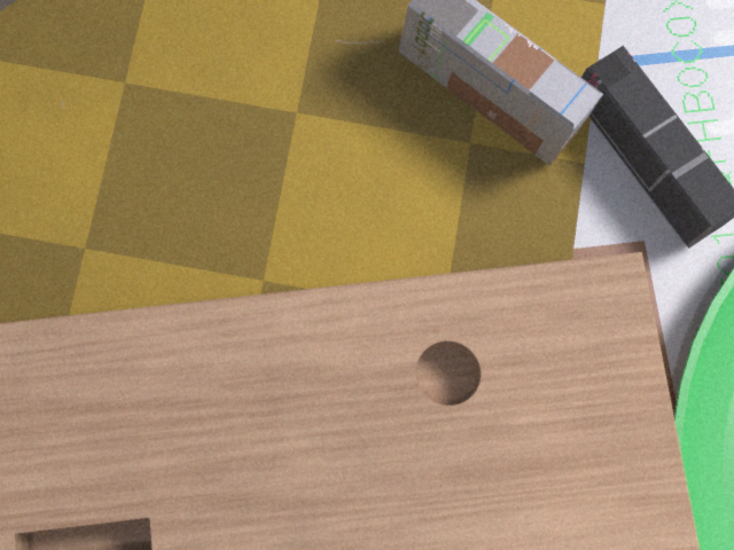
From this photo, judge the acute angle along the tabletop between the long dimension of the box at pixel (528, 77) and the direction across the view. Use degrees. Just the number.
39
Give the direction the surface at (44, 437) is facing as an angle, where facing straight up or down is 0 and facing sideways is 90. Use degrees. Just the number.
0
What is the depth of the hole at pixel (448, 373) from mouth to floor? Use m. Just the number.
0.01
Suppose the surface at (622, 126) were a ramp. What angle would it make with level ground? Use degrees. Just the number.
89
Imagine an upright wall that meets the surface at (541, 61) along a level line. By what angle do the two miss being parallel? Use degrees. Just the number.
89
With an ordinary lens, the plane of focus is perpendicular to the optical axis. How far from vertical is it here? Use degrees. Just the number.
76
